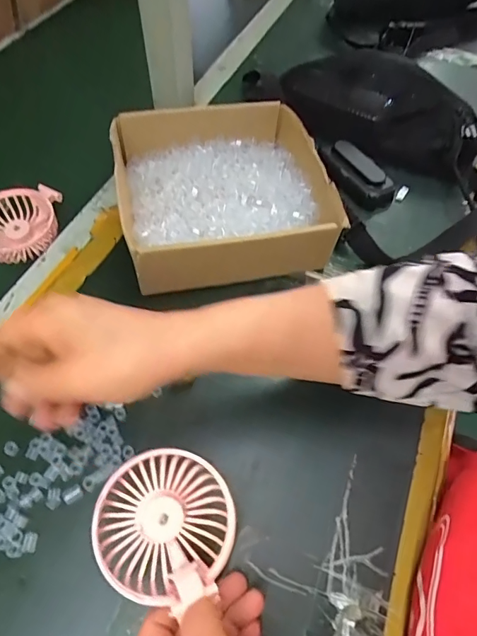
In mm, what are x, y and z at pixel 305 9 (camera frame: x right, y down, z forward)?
(105, -483, 681)

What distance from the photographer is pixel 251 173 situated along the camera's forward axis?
1.634ft

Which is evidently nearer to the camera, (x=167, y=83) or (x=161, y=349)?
(x=161, y=349)

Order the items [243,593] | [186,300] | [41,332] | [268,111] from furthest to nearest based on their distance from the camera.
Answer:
[268,111], [186,300], [243,593], [41,332]

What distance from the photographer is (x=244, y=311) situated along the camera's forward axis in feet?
0.919

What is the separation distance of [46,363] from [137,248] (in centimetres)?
14.4

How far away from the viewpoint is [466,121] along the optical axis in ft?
1.703

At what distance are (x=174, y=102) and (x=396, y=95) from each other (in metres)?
0.277

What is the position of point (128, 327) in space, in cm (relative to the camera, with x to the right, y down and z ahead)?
(-6.7, 0.6, 26.2)

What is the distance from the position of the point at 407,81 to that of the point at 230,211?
282 millimetres

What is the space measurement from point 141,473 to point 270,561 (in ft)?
0.380

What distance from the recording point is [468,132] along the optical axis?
0.521 m

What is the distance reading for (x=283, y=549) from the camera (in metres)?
0.328

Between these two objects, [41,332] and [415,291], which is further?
[415,291]

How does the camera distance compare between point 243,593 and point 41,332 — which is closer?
point 41,332

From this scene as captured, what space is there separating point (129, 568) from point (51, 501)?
0.279 ft

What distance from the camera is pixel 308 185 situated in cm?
48.1

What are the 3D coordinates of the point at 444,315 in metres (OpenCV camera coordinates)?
(0.137, -0.002, 0.295)

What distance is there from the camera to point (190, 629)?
246 millimetres

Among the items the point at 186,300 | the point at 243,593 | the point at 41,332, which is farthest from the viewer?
the point at 186,300

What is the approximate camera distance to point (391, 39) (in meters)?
0.699

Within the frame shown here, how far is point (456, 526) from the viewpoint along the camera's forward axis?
0.283 metres

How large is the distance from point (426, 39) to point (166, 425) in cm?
71.1
